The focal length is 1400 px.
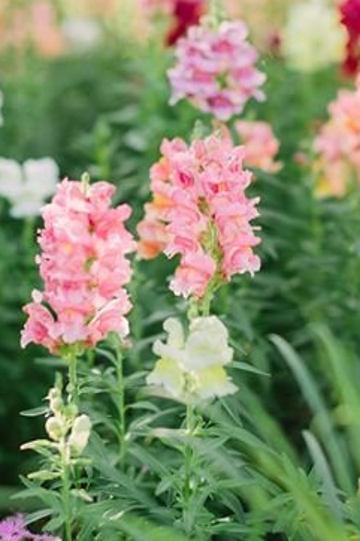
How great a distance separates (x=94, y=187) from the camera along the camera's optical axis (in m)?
2.01

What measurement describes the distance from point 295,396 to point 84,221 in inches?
59.7

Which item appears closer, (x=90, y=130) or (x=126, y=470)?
(x=126, y=470)

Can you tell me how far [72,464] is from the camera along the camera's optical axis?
205cm

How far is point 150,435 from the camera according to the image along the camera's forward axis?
225 cm

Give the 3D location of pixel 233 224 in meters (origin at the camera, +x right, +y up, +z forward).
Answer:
(0.08, 0.07, 2.09)

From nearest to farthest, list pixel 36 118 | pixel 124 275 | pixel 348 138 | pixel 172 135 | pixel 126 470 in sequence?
pixel 124 275 → pixel 126 470 → pixel 348 138 → pixel 172 135 → pixel 36 118

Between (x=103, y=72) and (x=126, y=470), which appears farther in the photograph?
(x=103, y=72)

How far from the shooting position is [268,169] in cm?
315

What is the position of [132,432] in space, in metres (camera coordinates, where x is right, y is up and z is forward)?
(-0.08, -0.27, 2.38)

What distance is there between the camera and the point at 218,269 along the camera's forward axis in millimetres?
2134

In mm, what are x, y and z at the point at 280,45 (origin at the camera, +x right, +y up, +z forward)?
(280, 629, 3923)

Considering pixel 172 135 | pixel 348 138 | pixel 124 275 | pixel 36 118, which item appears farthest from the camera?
pixel 36 118

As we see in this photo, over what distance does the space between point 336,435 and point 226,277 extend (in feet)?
3.51

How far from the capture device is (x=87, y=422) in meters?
1.99

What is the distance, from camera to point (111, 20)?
18.6 ft

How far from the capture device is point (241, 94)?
2.96 metres

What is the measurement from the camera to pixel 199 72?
2.92 m

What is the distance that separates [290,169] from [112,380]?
152 cm

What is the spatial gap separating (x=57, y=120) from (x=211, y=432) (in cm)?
286

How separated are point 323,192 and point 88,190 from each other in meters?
1.34

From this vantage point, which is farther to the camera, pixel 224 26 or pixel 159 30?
pixel 159 30

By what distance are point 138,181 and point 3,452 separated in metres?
0.77
